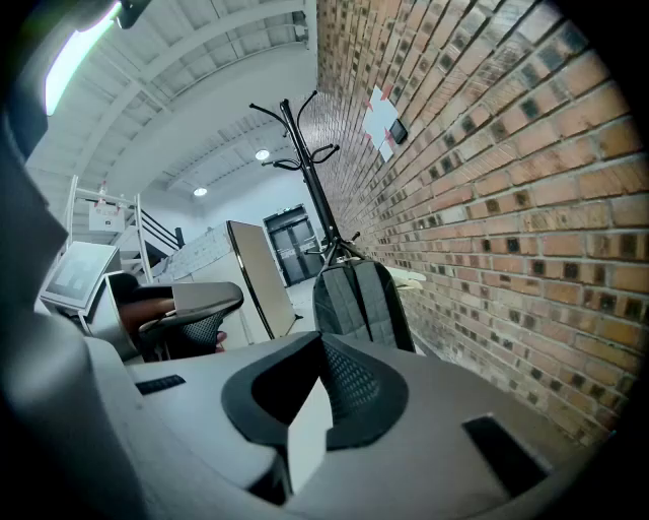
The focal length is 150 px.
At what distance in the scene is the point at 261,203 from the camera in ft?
17.778

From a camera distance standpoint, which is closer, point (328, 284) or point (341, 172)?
point (328, 284)

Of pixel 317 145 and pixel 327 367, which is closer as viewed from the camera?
pixel 327 367

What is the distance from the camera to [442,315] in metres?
0.659

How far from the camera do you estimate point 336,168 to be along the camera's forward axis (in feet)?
5.118

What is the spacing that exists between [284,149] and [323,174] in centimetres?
439.7

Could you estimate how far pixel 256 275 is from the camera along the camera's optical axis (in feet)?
6.090

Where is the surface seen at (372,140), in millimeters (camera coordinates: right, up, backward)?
(268, 656, -696)

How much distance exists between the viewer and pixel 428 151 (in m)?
0.415

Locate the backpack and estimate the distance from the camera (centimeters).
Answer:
(361,299), 39.8 centimeters

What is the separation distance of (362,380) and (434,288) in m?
0.838

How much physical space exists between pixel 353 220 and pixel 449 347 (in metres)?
1.512

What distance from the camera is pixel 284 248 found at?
570.7 cm

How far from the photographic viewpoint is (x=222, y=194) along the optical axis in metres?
5.233

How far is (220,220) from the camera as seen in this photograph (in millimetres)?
5287

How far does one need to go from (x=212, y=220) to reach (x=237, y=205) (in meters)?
1.262

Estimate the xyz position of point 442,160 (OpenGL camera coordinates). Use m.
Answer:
(0.392, 0.326, -0.377)

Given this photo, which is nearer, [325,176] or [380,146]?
[380,146]
